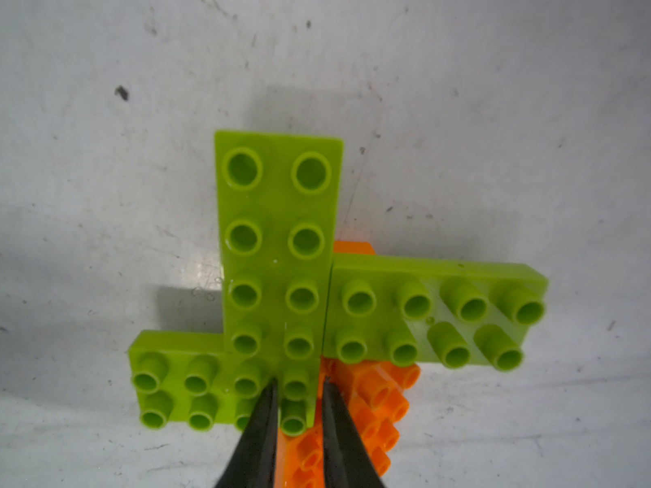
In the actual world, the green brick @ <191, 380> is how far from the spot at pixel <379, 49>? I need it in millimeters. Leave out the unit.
114
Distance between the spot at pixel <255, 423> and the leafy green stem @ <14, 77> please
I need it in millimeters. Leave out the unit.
Not in view.
